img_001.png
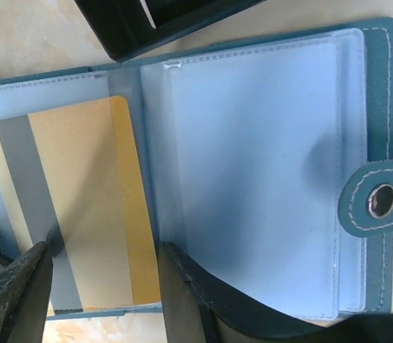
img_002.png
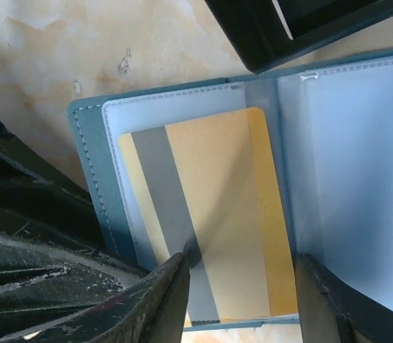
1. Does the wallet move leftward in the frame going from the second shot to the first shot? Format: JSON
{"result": "yes"}
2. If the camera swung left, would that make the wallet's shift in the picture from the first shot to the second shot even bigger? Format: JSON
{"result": "yes"}
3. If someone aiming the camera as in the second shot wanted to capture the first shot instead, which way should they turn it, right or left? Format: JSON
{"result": "right"}
